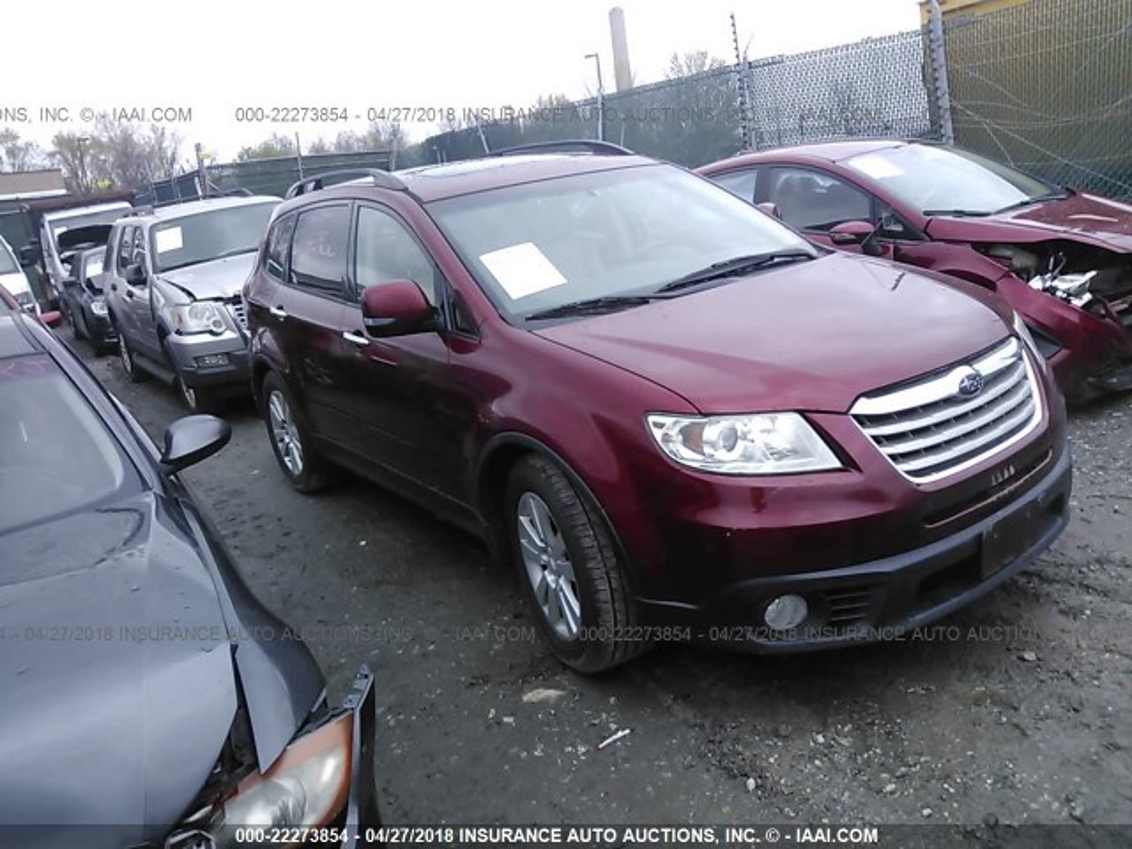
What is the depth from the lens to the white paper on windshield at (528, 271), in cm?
367.8
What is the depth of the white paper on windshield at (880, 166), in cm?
602.7
